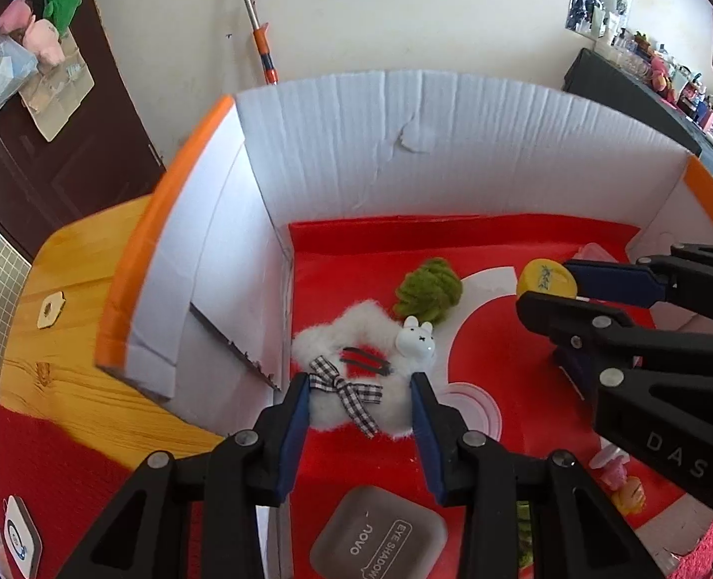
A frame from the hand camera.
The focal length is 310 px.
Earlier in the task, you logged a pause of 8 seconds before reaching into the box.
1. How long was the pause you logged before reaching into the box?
8 seconds
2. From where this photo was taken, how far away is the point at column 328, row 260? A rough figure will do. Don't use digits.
one hundred seventy-eight millimetres
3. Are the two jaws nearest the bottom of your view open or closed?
Open
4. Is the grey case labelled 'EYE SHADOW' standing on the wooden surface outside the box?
No, it is inside the box.
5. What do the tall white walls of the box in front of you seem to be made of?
Corrugated cardboard
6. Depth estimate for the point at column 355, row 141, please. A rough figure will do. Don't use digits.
one hundred twenty-two millimetres
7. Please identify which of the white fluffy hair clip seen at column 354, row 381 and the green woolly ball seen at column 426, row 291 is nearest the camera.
the white fluffy hair clip
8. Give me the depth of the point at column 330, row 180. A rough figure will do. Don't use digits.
one hundred forty millimetres
